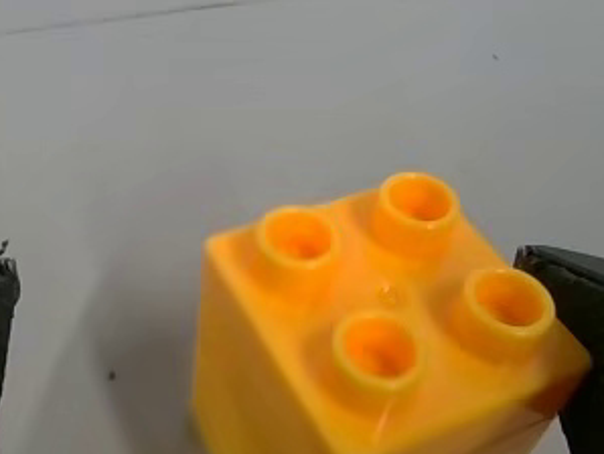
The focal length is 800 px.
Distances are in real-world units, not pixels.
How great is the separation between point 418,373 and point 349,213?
0.030m

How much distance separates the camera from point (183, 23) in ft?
0.659

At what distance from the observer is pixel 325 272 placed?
9.2 cm

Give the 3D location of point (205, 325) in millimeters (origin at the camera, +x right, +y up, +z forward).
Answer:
(-13, -13, 105)

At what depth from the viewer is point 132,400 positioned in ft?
0.403

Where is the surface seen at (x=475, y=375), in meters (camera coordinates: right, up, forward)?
(0.018, -0.016, 0.087)

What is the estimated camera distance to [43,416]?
0.118 meters

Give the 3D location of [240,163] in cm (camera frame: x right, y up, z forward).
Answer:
(-1.3, 1.3, 16.8)

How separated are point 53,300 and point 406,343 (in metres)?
0.072

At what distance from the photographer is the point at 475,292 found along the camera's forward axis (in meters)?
0.090

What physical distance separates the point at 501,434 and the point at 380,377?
21mm

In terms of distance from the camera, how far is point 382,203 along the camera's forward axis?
0.100 metres

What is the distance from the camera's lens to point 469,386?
0.086 metres

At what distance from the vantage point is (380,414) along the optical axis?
8.2 cm

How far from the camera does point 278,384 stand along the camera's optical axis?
0.290ft
